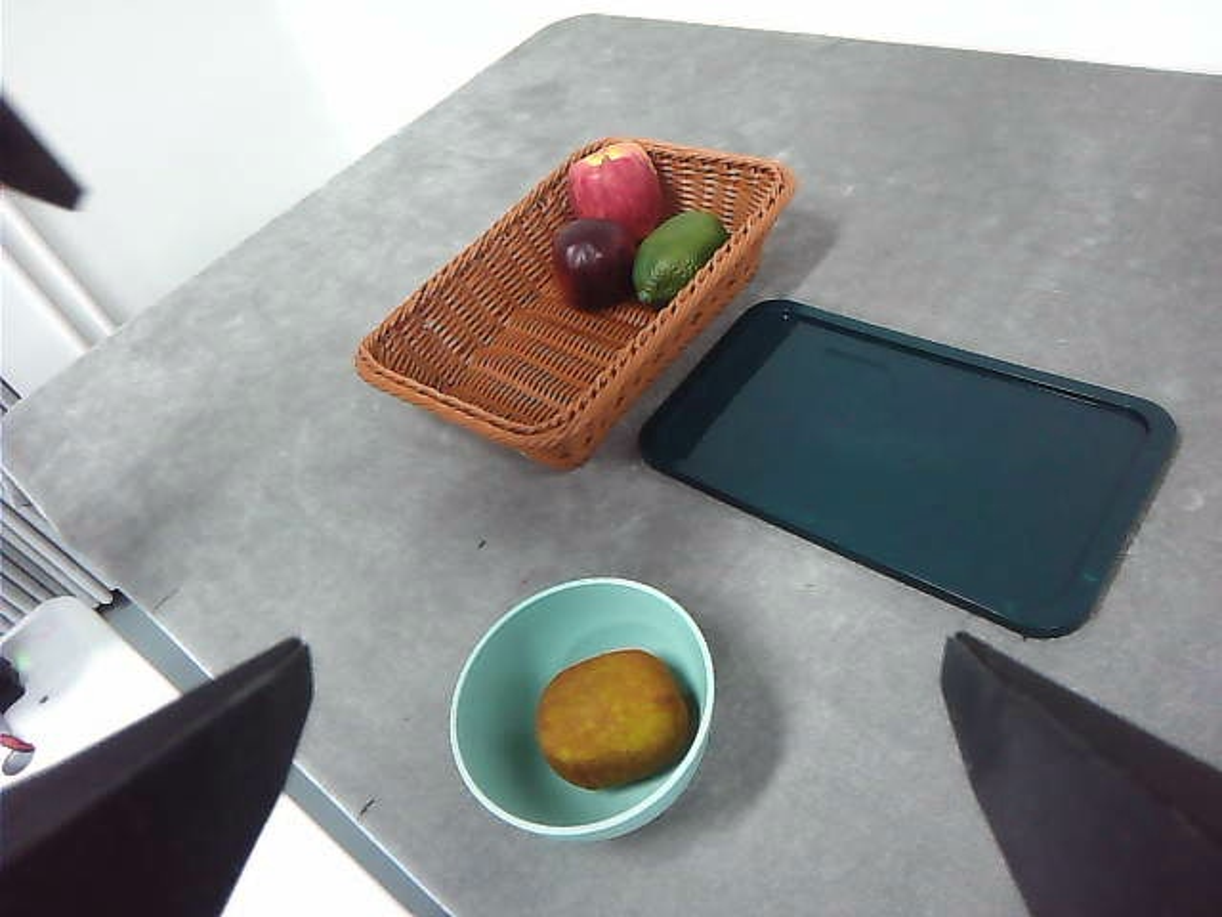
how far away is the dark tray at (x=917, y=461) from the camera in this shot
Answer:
19.1 inches
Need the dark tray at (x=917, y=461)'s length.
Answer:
10.6 inches
